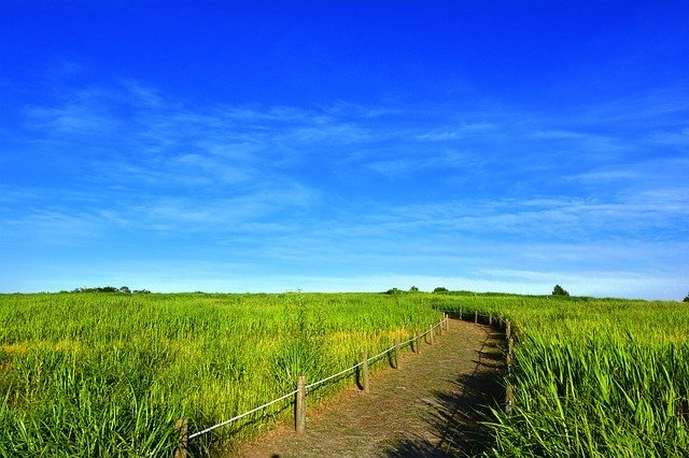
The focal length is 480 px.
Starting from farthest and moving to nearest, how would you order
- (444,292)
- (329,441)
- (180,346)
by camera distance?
(444,292) → (180,346) → (329,441)

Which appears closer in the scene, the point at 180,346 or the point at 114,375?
the point at 114,375

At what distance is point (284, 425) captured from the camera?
9.50 m

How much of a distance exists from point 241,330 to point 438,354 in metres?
8.03

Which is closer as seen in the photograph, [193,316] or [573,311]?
[193,316]

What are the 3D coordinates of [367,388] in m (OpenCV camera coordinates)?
(0.61, 4.22, 12.58)

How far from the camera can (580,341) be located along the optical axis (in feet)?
40.3

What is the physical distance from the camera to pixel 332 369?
12.5 m

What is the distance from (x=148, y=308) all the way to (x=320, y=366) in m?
16.9

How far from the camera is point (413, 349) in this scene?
18922 millimetres

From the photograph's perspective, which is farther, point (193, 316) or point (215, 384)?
point (193, 316)

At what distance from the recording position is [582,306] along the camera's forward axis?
40.9 metres

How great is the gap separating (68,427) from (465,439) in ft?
21.6

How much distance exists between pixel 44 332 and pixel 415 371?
13.9 meters

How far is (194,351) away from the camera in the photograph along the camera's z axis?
14.4 meters

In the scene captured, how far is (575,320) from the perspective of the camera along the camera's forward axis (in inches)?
878

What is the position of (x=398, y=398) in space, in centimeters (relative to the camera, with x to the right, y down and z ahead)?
(138, 429, 1205)

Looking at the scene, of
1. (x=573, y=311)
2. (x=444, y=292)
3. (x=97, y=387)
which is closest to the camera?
(x=97, y=387)

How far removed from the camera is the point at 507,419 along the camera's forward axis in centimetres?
682

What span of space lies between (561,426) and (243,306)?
26.5m

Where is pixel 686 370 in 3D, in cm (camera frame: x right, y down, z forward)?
(585, 242, 814)

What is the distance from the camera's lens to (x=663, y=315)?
2908 cm

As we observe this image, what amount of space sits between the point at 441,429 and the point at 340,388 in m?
3.26
